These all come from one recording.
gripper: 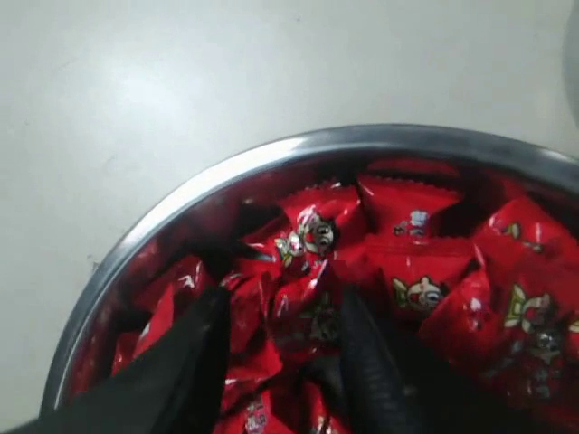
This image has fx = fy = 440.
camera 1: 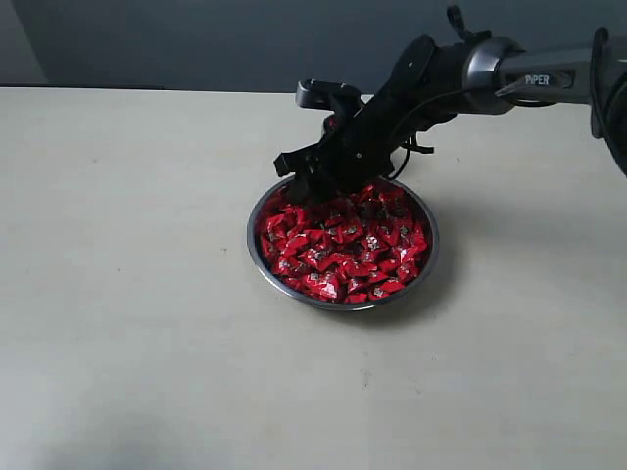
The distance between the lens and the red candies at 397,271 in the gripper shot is 5.1 inches.
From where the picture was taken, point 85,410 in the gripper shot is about 2.5 inches away.
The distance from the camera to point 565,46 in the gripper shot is 5.4 inches.
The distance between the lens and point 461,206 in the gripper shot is 5.0 inches.
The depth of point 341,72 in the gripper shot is 6.5 inches.
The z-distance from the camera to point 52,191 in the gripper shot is 8.6 inches.
